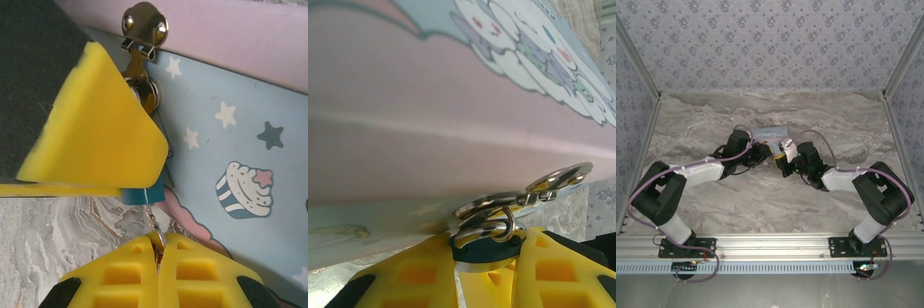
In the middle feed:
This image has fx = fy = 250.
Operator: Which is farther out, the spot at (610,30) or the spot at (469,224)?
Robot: spot at (610,30)
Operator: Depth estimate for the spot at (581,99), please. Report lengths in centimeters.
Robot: 7.8
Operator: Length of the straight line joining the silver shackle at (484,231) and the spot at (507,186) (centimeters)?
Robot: 1.9
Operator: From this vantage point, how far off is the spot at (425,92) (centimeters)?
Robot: 3.9
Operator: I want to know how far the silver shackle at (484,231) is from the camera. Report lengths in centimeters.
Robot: 7.7
